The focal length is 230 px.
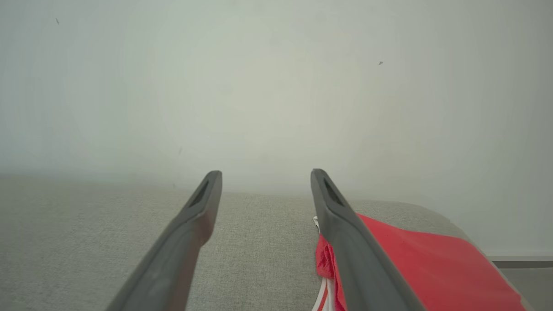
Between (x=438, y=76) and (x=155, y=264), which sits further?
(x=438, y=76)

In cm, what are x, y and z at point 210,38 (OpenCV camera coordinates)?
(-11.1, -19.5, 38.5)

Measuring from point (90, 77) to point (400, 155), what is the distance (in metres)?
0.62

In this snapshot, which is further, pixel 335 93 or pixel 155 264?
pixel 335 93

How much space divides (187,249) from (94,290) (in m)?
0.21

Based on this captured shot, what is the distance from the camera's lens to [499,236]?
527 mm

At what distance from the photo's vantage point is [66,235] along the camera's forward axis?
0.25 m

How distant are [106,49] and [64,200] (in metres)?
0.27

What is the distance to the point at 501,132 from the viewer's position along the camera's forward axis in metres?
0.42

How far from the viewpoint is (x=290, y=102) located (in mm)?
422

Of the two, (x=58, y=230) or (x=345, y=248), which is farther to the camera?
(x=58, y=230)

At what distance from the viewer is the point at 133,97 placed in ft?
1.40

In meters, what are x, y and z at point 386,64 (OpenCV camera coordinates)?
(0.186, -0.155, 0.391)

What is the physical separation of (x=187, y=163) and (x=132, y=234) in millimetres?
235

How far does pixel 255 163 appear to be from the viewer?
0.47 m

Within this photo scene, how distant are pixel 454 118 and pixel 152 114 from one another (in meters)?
0.57

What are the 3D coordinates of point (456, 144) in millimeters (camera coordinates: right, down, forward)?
(356, -21, 439)

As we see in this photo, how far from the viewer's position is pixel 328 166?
47.0 centimetres

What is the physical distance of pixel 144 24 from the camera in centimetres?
38.0

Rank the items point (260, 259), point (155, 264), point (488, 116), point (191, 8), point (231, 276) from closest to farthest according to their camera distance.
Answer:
point (155, 264), point (231, 276), point (260, 259), point (191, 8), point (488, 116)

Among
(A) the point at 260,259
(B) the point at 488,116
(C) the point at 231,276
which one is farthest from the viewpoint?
(B) the point at 488,116

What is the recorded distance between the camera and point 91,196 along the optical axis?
33.0 cm

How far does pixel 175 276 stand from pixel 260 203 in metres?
0.28
